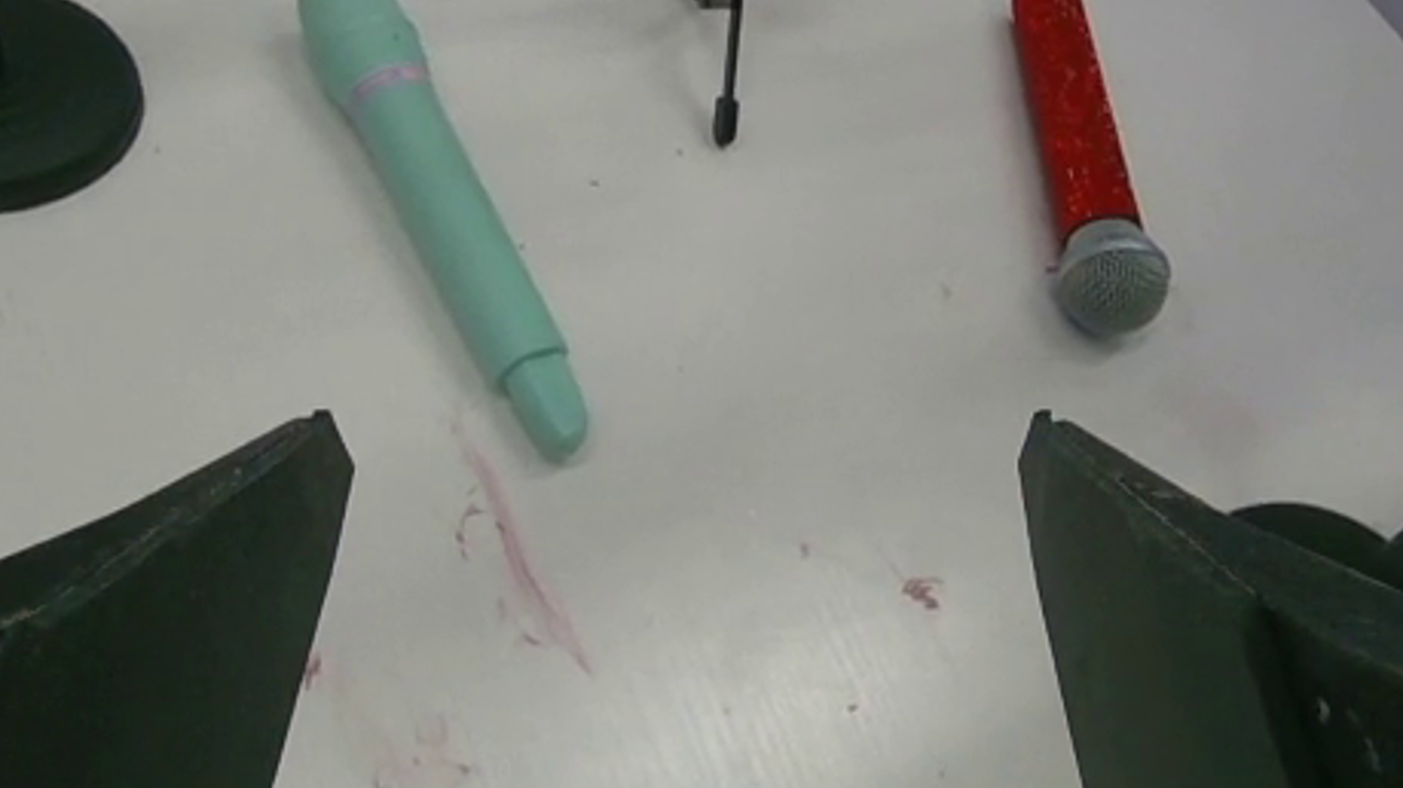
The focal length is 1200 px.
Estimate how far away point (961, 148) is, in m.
0.625
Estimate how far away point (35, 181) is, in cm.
44.5
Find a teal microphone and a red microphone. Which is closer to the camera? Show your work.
Teal microphone: at (362, 41), depth ≈ 49.0 cm
Red microphone: at (1114, 279), depth ≈ 54.5 cm
Compare the depths: 49.0 < 54.5
Answer: teal microphone
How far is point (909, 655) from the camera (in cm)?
45.5
